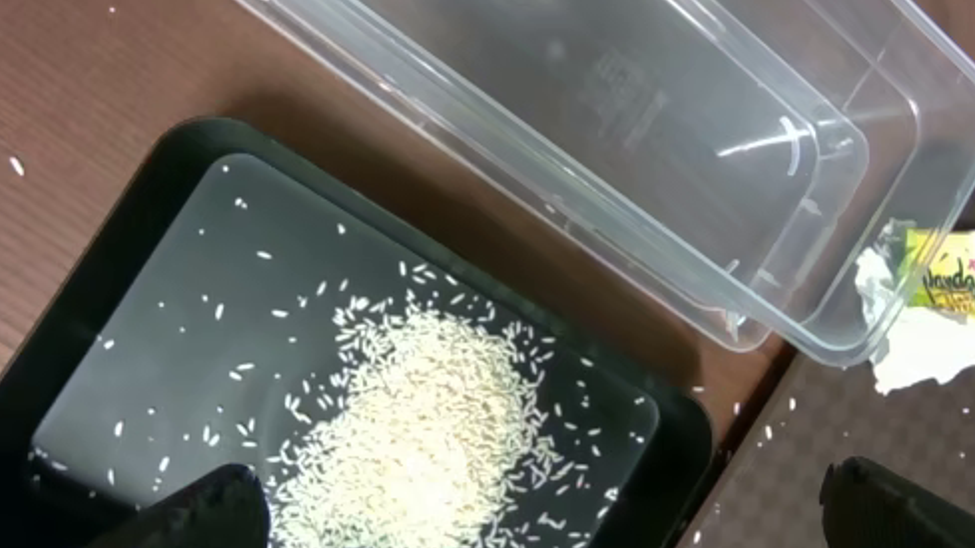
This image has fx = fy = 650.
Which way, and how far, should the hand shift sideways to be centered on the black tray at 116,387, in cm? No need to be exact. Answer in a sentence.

The arm's lateral step to align the jaws with the black tray at 116,387 is 18 cm left.

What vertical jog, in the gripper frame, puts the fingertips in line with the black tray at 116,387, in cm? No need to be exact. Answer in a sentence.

The gripper's vertical error to the black tray at 116,387, expressed in its own frame, is 9 cm down.

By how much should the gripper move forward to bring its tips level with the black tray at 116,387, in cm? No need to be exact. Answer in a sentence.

The along-axis distance from the fingertips to the black tray at 116,387 works out to 15 cm.

